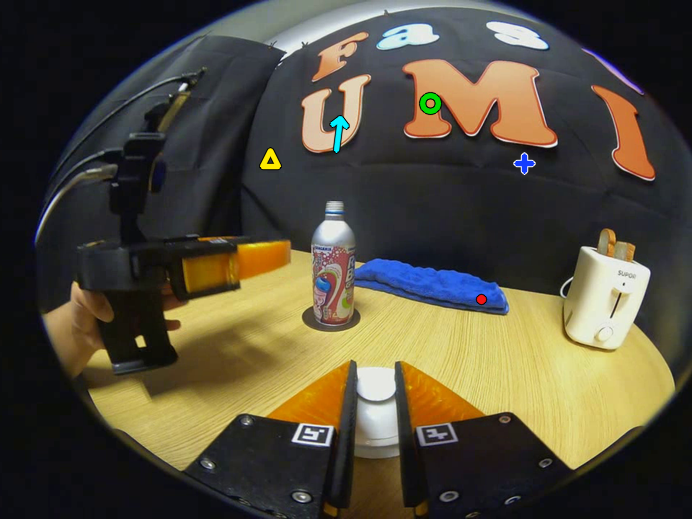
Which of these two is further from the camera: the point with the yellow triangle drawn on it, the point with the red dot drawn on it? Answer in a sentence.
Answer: The point with the yellow triangle drawn on it, it's more distant.
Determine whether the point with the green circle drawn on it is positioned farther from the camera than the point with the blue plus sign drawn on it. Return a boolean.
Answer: true
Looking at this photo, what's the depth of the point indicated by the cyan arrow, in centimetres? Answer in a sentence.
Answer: The camera is 63.2 centimeters from the point indicated by the cyan arrow.
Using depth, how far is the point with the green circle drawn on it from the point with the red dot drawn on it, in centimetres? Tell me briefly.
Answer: About 55.8 centimeters apart.
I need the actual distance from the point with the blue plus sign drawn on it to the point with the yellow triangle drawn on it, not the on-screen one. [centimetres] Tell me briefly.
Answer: About 93.0 centimeters.
